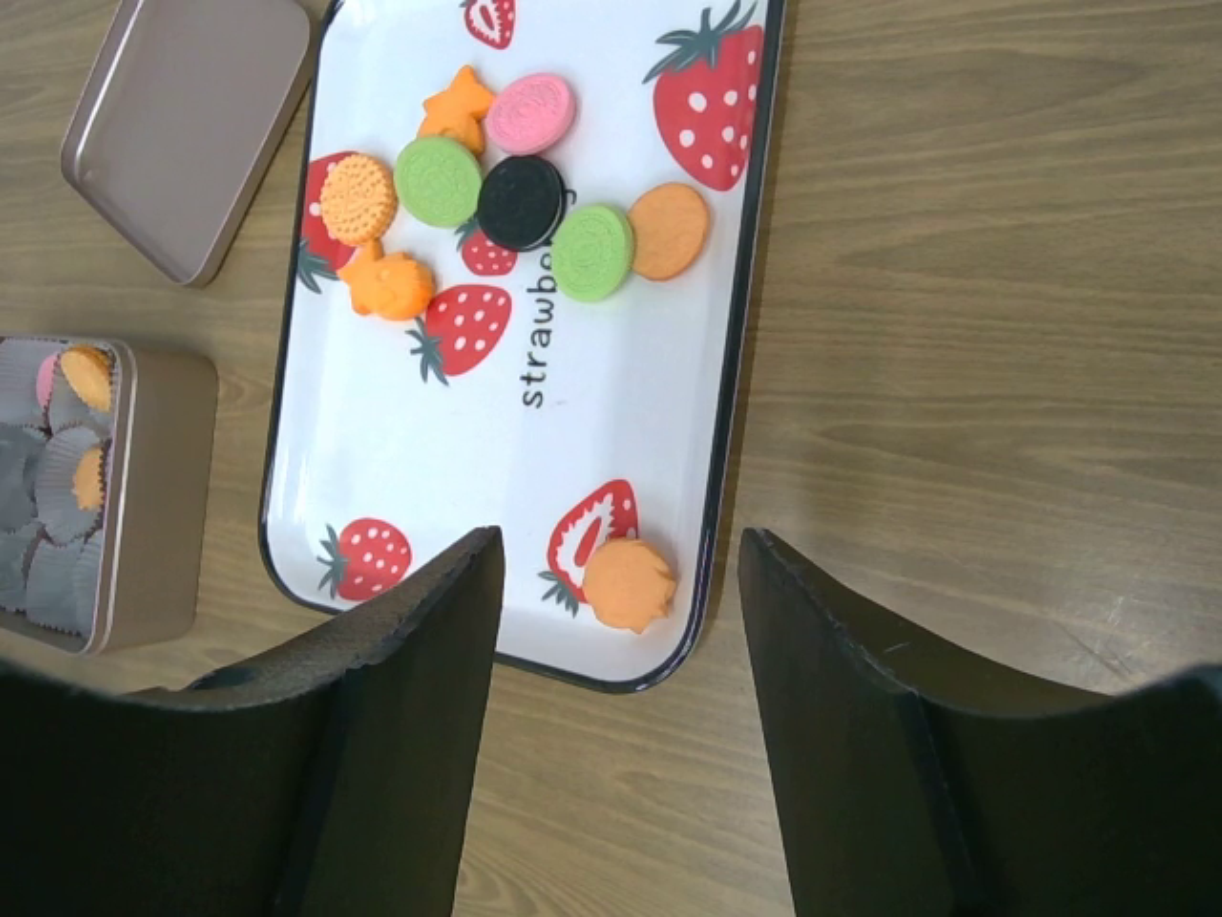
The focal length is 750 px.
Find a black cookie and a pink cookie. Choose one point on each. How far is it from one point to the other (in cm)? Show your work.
Black cookie: at (520, 211), depth ~ 35.7 cm
Pink cookie: at (531, 113), depth ~ 35.5 cm
Offset across the image ~ 4.7 cm
Depth offset = 35.7 - 35.5 = 0.2 cm
Straight-line distance = sqrt(offset across the image**2 + depth offset**2) = sqrt(4.7**2 + 0.2**2) = 4.7 cm
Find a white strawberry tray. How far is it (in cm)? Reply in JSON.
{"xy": [548, 419], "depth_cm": 35.9}
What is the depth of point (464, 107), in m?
0.372
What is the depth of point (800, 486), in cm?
31.1
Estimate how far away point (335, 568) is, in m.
0.411
